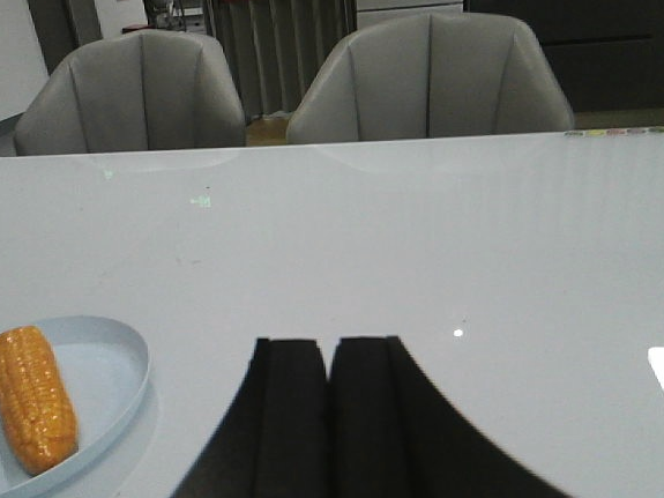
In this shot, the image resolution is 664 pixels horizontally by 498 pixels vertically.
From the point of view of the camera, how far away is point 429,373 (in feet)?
1.32

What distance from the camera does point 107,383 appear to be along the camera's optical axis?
16.42 inches

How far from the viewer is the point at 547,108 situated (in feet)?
2.92

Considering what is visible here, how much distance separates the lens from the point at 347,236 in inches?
23.72

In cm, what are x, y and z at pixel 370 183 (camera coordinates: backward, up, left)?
(-73.8, 8.6, -5.0)

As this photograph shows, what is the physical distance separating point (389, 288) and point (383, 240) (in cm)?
9.4

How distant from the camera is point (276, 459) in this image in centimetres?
7.9

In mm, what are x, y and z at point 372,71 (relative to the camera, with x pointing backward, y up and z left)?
(-1033, 326, -74)

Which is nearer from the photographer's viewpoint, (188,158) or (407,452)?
(407,452)

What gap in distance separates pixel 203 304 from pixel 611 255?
1.210 feet

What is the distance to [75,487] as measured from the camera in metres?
0.34

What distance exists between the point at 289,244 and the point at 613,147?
46.7cm

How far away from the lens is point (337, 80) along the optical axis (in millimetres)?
1023

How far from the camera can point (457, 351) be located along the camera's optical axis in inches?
16.50

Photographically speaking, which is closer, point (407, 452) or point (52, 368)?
point (407, 452)

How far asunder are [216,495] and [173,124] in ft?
4.02

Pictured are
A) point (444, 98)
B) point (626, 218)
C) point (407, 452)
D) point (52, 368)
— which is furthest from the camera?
point (444, 98)

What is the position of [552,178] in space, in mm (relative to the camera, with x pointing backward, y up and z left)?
(-695, 86, -267)

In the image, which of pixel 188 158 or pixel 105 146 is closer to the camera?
pixel 188 158

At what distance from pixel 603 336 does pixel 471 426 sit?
384 millimetres

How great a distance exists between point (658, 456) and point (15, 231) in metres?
0.68

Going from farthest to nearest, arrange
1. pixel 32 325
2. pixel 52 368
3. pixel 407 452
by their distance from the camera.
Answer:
pixel 32 325 → pixel 52 368 → pixel 407 452

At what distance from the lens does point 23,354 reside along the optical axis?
384 millimetres
